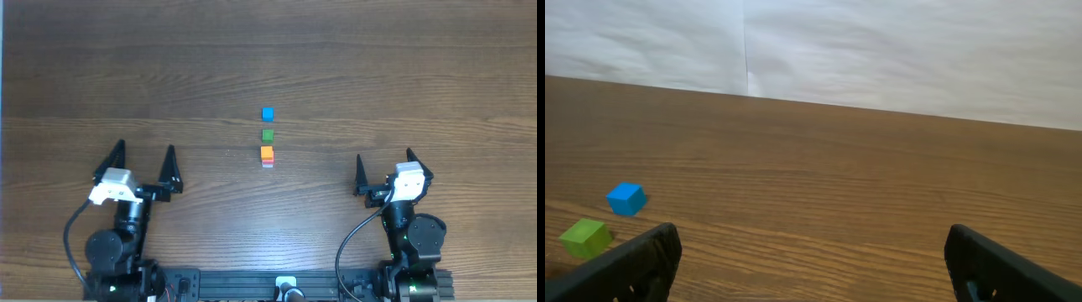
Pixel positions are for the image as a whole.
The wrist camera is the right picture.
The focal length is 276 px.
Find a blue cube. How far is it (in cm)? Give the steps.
Location: (626, 199)
Edges: (616, 186), (638, 212)
Span in pixels = sqrt((638 - 616)^2 + (212 - 186)^2) = 34 px
Real span: about 4.0 cm
Depth = focal length * real span / span in pixels = 276 * 4.0 / 34 = 32.5 cm
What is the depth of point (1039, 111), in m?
0.575
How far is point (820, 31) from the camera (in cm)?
55.2
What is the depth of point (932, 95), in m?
0.590
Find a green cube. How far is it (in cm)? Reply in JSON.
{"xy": [584, 237], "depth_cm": 26.0}
